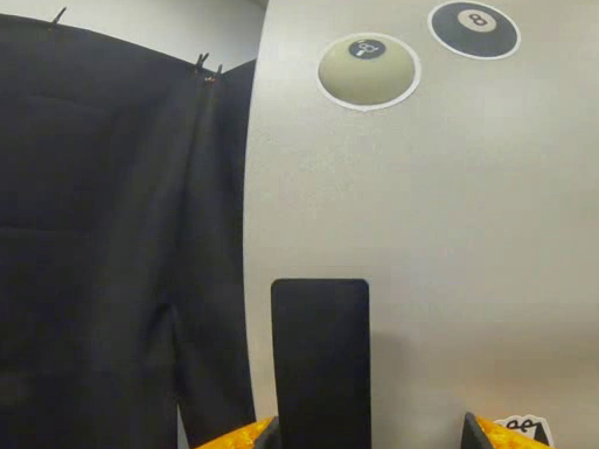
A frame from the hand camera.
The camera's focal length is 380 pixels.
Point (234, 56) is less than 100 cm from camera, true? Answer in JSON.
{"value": false}

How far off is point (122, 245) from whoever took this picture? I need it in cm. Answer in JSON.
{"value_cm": 88.8}

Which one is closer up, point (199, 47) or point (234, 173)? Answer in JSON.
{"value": "point (234, 173)"}

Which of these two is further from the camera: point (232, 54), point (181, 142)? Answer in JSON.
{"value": "point (232, 54)"}

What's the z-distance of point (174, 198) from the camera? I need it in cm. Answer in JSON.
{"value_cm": 102.0}

